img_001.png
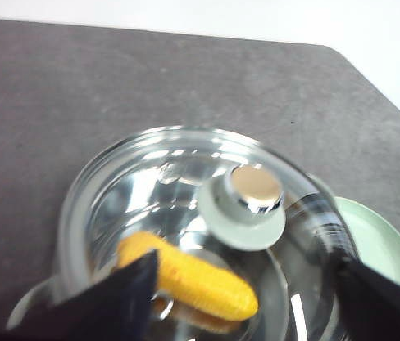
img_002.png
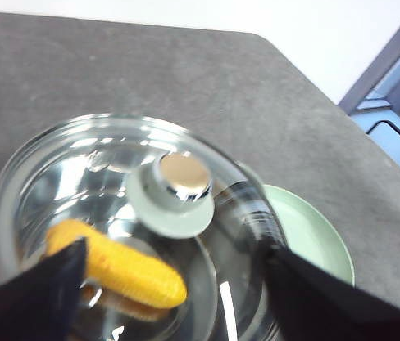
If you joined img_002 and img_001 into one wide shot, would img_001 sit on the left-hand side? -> yes
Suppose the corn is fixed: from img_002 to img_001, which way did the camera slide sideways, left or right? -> left
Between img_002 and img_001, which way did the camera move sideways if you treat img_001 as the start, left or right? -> right
